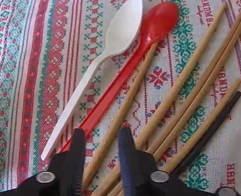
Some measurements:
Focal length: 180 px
For the log: distance between point 8,182 and the white spoon at pixel 125,28? Roughly is fine. My estimate is 0.19 m.
Is point 166,55 farther from the camera than point 71,34? no
Depth estimate for the red spoon at pixel 131,64, please. Roughly is fine. Somewhere near 0.18 m.
What's the depth of the white spoon at pixel 125,28 in this frame? Roughly is fine. 0.18 m from the camera.
So how far away from us is point 103,72 in this picture? Roughly is fine. It's 0.19 m away.
Point 26,137 to the red spoon at pixel 131,64, how far? Roughly is fine. ~0.12 m
How much distance lies between point 103,72 and point 71,34, point to point? Roughly is fine. Looks like 0.06 m.
